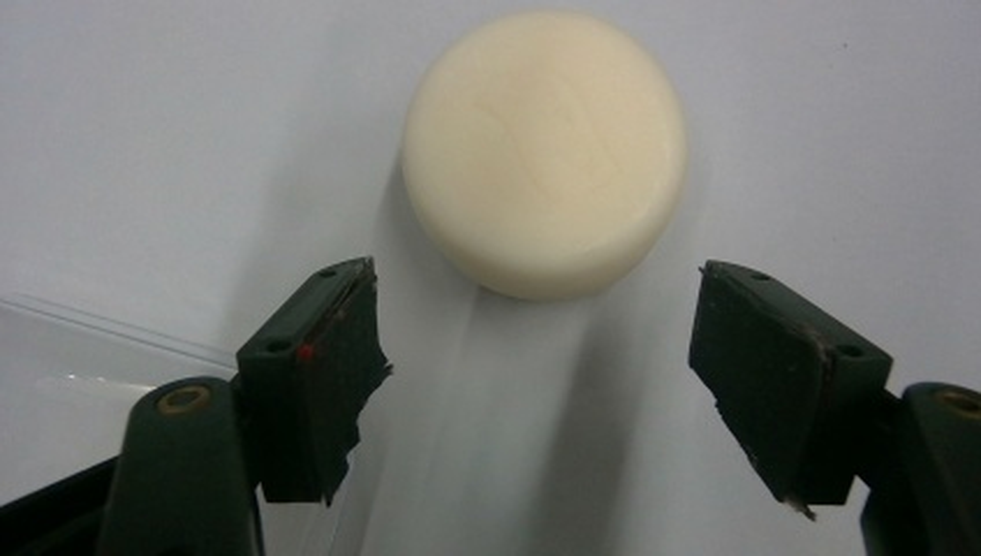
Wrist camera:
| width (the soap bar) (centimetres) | 6.4 |
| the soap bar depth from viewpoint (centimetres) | 10.7 |
